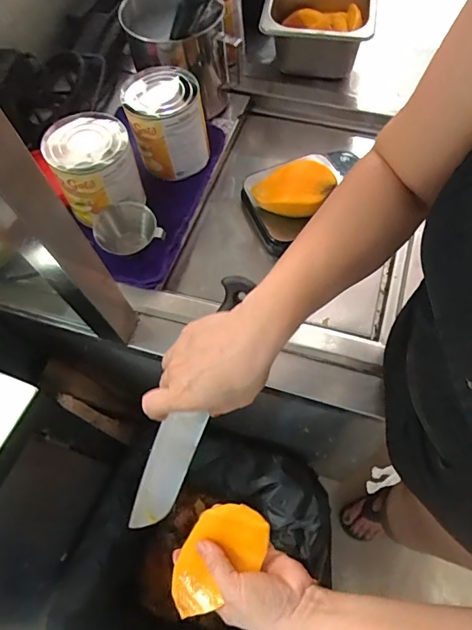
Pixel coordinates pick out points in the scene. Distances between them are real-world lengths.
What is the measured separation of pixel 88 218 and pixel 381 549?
109.4 cm

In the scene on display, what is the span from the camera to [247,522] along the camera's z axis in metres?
0.405

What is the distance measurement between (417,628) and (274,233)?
1.440 feet

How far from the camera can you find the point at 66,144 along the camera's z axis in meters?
0.529

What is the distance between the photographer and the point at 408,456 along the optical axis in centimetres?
39.5

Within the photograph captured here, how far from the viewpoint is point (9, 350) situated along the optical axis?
646 millimetres

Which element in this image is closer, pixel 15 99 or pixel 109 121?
pixel 109 121

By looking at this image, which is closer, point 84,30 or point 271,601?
point 271,601

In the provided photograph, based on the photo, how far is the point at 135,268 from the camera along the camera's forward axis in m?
0.558

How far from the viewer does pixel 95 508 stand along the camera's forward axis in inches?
30.59

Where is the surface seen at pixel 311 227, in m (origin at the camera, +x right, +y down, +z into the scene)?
(0.062, -0.071, 0.354)

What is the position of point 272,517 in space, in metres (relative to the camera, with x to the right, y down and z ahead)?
(0.063, 0.339, 0.741)

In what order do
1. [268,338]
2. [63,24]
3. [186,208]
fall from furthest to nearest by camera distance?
[63,24] > [186,208] > [268,338]

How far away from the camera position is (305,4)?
29.03 inches

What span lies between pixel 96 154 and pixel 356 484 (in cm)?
96.9

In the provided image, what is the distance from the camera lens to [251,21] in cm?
72.9

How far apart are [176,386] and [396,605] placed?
0.784ft

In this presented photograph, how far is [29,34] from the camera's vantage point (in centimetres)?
81.4

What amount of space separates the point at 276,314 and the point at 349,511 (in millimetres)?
955

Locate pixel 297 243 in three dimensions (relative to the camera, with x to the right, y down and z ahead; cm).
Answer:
(4.9, -5.6, 34.3)

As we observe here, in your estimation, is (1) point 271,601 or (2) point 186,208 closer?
(1) point 271,601

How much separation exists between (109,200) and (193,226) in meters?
0.124

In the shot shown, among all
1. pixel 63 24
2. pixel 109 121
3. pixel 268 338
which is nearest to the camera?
pixel 268 338
